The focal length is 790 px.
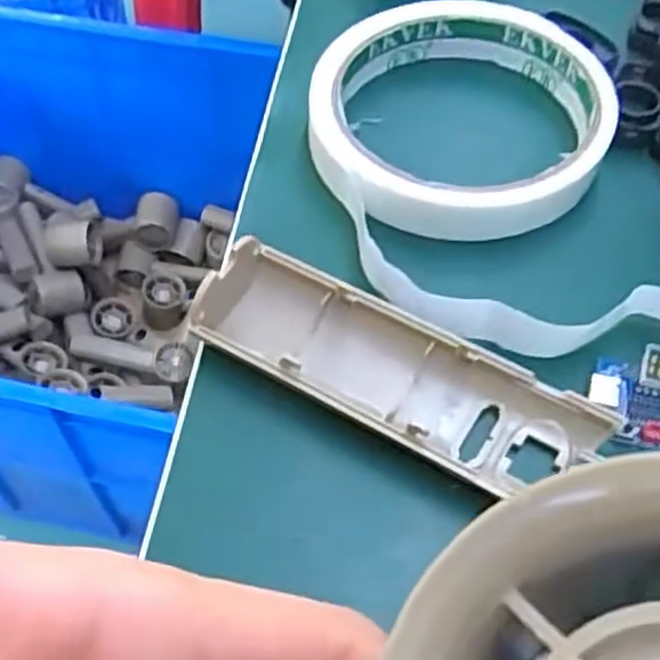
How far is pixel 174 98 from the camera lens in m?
0.929

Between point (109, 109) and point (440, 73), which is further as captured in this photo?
point (109, 109)

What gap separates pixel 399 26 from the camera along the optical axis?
10.88 inches

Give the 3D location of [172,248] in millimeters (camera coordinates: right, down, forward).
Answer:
(-208, -105, 1040)

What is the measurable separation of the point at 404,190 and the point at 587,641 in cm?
16.6

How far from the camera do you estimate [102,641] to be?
4.33 inches

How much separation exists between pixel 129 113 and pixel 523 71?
0.760 metres

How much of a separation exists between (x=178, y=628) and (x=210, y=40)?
829 millimetres

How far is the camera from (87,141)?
0.998 m

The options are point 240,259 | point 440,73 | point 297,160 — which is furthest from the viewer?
point 440,73

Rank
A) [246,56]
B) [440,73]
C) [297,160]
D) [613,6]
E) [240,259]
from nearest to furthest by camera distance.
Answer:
1. [240,259]
2. [297,160]
3. [440,73]
4. [613,6]
5. [246,56]

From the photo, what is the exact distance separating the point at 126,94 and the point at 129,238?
0.183 meters

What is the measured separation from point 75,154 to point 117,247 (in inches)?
4.94

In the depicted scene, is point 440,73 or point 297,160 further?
point 440,73

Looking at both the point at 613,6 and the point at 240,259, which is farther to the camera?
the point at 613,6

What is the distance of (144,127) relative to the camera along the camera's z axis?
0.970 meters

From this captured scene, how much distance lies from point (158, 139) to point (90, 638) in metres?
0.931

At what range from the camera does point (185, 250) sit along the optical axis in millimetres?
1043

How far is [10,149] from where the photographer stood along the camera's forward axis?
1019mm

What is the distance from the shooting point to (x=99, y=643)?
11.0 centimetres

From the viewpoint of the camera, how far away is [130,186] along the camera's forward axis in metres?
1.041

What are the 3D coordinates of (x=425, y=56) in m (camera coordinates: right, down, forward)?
(0.032, -0.094, 0.287)

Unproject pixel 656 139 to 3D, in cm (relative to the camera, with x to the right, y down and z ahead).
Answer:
(10.1, -5.8, 26.1)
